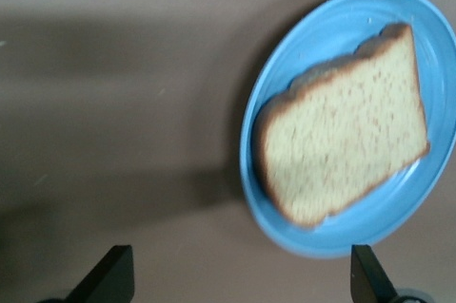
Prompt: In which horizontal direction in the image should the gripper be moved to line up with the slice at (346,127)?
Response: right

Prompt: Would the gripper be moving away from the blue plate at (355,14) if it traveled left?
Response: yes

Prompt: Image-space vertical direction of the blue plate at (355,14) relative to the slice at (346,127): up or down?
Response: up

